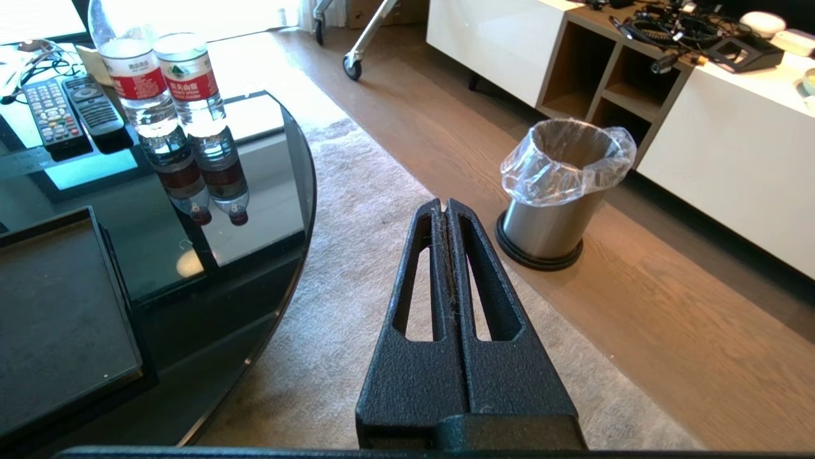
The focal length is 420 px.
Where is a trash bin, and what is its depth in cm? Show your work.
Location: (536, 224)
Endpoints: (512, 258), (589, 124)
Size in the image = √((589 - 512)² + (258 - 124)²) = 155 px
Real size ≈ 36.5 cm
Depth = focal length · real size / size in the image = 420 · 36.5 / 155 = 98.9 cm
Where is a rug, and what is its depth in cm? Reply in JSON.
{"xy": [287, 410], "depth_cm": 78.4}
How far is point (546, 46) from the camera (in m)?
1.26
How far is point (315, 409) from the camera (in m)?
0.79
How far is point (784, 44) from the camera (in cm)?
101.6
